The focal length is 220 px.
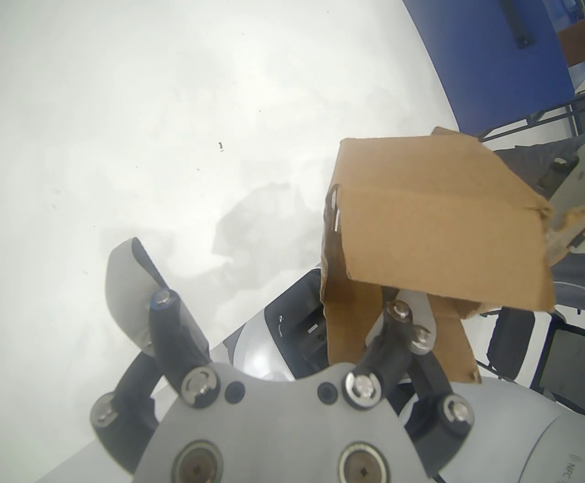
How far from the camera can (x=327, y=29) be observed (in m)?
0.340

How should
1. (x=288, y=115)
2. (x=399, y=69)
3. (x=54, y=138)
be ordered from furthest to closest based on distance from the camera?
1. (x=399, y=69)
2. (x=288, y=115)
3. (x=54, y=138)

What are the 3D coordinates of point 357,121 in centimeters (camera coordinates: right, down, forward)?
(12.3, -20.1, 36.1)

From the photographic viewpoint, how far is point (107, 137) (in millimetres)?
226

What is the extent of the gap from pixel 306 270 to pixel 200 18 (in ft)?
1.199

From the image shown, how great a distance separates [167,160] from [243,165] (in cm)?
9.0

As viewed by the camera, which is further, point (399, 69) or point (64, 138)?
point (399, 69)

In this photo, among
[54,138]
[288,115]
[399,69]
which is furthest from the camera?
[399,69]

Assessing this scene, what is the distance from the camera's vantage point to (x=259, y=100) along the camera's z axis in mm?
294

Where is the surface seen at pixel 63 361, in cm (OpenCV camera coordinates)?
(-23.4, 12.7, 21.3)

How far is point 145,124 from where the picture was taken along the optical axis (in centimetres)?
24.1

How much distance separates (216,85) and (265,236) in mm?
203

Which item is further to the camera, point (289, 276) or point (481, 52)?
point (481, 52)

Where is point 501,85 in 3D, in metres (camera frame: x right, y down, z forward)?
(0.502, -0.360, 0.451)

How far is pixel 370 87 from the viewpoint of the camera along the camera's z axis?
0.375 meters

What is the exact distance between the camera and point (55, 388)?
20.9 cm

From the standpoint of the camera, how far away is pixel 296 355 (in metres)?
0.714

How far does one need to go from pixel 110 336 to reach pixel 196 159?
0.223 m

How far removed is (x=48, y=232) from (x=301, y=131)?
32.5cm

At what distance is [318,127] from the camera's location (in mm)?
330

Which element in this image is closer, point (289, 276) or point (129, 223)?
point (129, 223)

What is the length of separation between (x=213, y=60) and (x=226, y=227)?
0.215 meters

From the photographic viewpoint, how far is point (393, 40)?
0.404 metres
